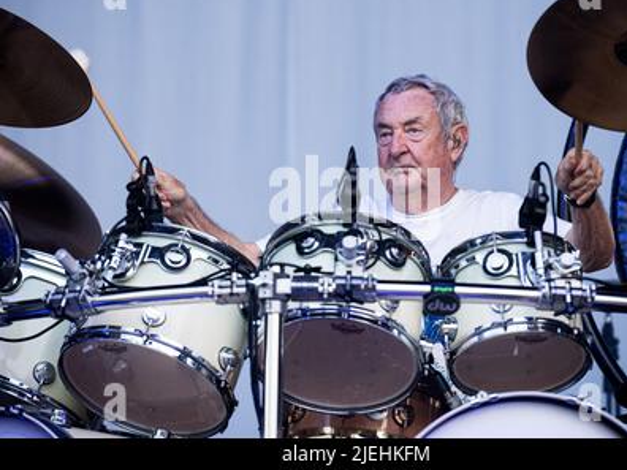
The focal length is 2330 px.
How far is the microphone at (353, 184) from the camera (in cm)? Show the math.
Edge pixels: (352, 145), (349, 222)
Real size across the view ≈ 16.5 cm
Size in pixels = √((352 - 349)² + (222 - 145)²) = 77 px
Distance = focal length × real size / size in pixels = 2330 × 16.5 / 77 = 499.3 cm
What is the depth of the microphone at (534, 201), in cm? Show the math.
Edge pixels: (546, 164), (525, 231)
Real size across the view ≈ 15.4 cm
Size in pixels = √((546 - 525)² + (231 - 164)²) = 70 px
Distance = focal length × real size / size in pixels = 2330 × 15.4 / 70 = 512.6 cm
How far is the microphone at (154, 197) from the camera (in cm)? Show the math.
Edge pixels: (148, 156), (155, 222)
Real size across the view ≈ 15.5 cm
Size in pixels = √((155 - 148)² + (222 - 156)²) = 66 px
Distance = focal length × real size / size in pixels = 2330 × 15.5 / 66 = 547.2 cm
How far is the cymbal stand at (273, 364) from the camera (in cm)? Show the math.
Edge pixels: (275, 271), (265, 438)
Real size across the view ≈ 32.6 cm
Size in pixels = √((275 - 265)² + (438 - 271)²) = 167 px
Distance = focal length × real size / size in pixels = 2330 × 32.6 / 167 = 454.8 cm
